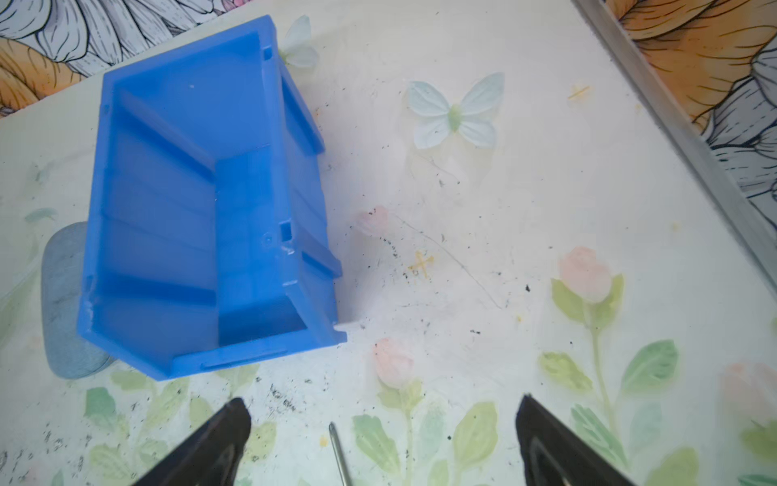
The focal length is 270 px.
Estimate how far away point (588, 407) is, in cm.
21.6
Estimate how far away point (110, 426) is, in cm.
27.6
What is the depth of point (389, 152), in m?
0.29
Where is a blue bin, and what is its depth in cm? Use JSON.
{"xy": [211, 267], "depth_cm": 28.1}
